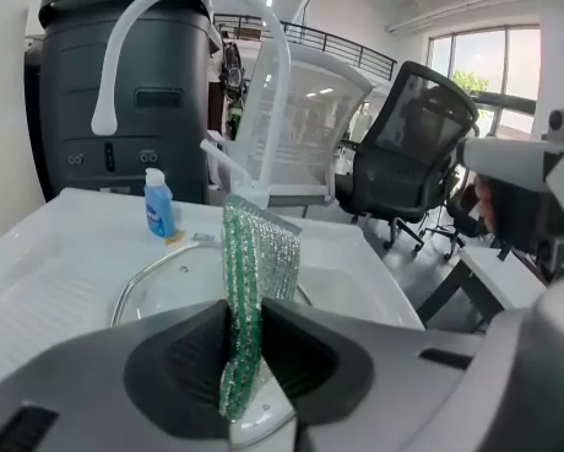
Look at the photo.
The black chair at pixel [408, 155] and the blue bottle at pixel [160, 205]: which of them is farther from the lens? The black chair
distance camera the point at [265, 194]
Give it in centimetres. 25.7 centimetres
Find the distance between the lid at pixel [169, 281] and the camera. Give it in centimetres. 25.8 centimetres
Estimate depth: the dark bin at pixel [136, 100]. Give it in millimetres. 316 millimetres
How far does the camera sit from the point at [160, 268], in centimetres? 25.3 centimetres
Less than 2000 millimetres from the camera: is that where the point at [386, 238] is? Yes
